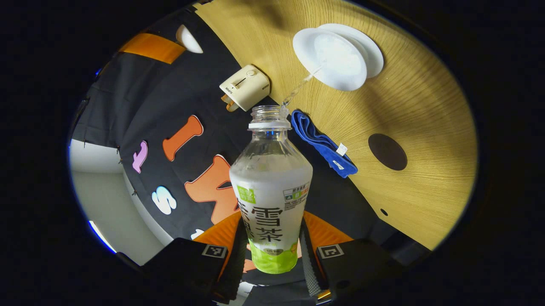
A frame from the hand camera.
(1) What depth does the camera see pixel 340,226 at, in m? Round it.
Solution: 0.49
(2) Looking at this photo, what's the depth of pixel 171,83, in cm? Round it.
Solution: 48
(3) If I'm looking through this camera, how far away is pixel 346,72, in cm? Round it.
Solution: 7
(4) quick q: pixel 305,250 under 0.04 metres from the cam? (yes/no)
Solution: no
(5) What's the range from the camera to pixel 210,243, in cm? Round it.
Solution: 7
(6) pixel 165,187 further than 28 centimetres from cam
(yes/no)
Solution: yes
